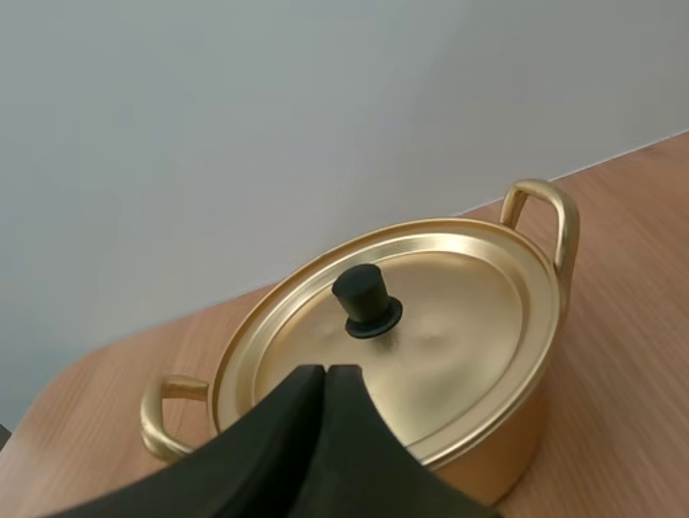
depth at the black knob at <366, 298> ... 22.5 cm
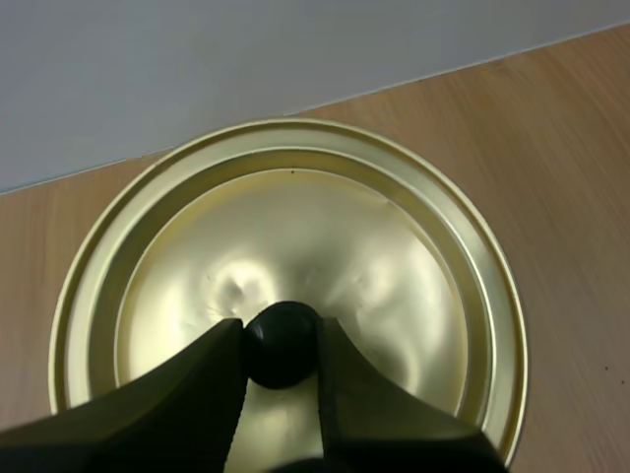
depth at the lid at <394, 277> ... 14.6 cm
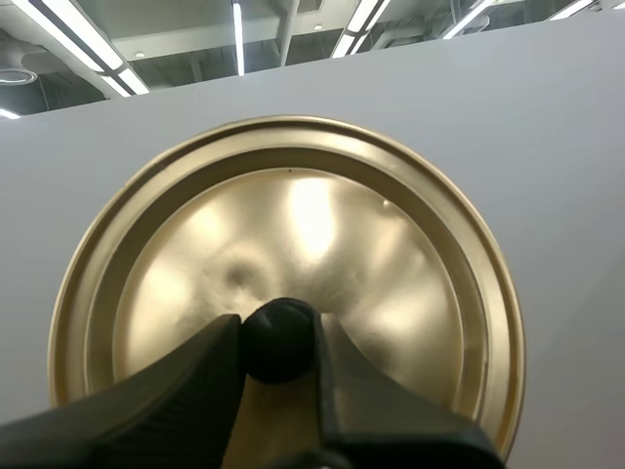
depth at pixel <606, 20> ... 47.3 cm
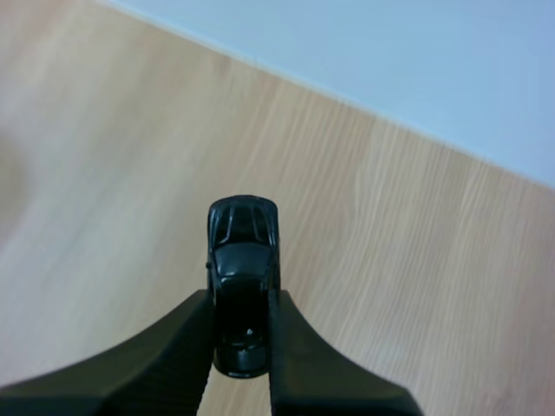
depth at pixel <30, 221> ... 22.3 cm
